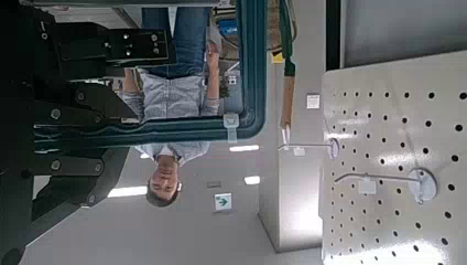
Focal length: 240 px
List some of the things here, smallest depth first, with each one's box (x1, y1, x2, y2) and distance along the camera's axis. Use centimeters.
- metal pegboard hook: [335, 168, 437, 204], 25.4 cm
- white pegboard: [319, 52, 467, 265], 28.4 cm
- metal pegboard hook: [278, 125, 339, 159], 42.7 cm

